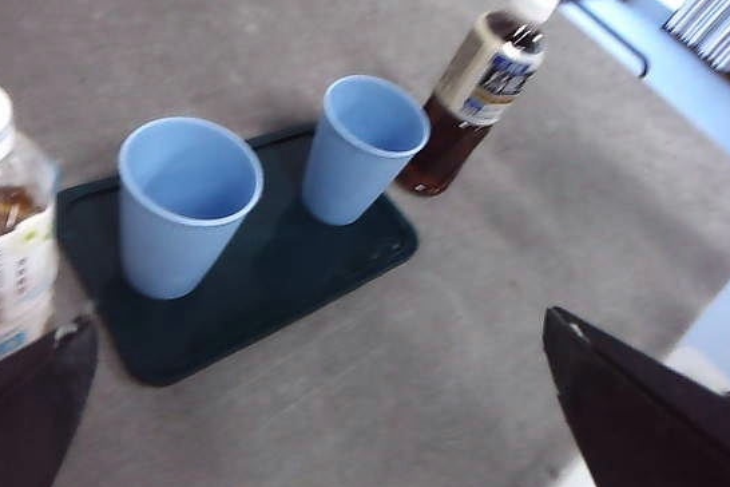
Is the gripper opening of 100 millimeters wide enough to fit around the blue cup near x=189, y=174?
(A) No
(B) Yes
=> B
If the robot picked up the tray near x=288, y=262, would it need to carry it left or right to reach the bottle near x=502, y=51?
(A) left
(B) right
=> B
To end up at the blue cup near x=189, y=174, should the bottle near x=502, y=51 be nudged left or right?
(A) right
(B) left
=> B
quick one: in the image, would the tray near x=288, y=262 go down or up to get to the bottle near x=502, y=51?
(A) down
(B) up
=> B
